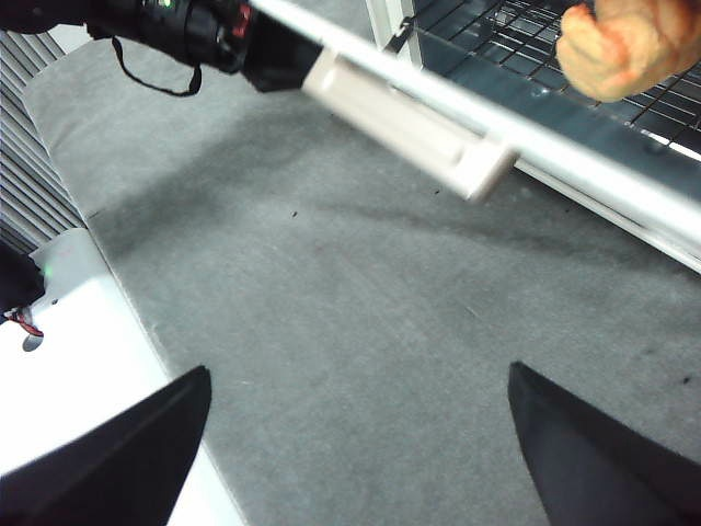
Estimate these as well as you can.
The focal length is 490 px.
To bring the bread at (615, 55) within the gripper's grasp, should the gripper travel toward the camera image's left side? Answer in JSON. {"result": "no"}
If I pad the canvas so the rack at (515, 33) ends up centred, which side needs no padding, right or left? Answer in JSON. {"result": "left"}
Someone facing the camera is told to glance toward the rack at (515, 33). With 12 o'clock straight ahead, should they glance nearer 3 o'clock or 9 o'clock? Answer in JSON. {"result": "9 o'clock"}
